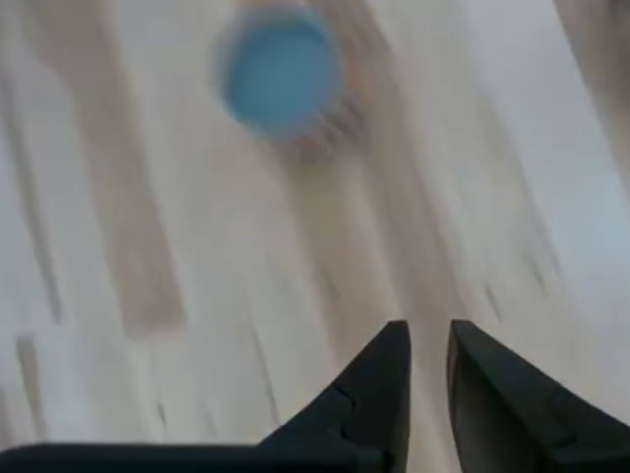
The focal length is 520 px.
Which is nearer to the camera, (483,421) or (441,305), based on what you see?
(483,421)

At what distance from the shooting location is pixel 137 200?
0.355 metres

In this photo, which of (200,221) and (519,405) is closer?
(519,405)

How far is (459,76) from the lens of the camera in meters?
0.282

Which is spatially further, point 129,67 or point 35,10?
point 35,10

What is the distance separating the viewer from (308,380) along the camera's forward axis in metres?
0.297

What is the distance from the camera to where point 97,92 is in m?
0.376

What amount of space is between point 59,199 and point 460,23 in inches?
11.49

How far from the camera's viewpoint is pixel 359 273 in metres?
0.292

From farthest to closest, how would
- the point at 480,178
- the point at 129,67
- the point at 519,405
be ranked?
the point at 129,67 → the point at 480,178 → the point at 519,405

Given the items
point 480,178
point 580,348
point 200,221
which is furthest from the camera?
point 200,221

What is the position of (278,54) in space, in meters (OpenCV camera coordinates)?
(-0.017, -0.092, 0.266)

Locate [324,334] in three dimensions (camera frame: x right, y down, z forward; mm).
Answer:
(7, 57, 296)

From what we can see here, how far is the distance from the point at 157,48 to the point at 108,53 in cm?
4.0

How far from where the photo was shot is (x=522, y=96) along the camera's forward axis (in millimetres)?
267

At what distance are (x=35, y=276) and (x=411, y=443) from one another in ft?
0.925

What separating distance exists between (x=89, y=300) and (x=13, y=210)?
0.309 feet

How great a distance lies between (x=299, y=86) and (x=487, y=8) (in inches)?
4.72

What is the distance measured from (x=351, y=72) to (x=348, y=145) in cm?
4.5

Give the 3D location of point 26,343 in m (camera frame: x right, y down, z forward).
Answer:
(-0.198, 0.075, 0.377)

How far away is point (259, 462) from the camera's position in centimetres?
3.4

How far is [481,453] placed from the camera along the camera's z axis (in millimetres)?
75

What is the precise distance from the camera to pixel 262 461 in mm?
34
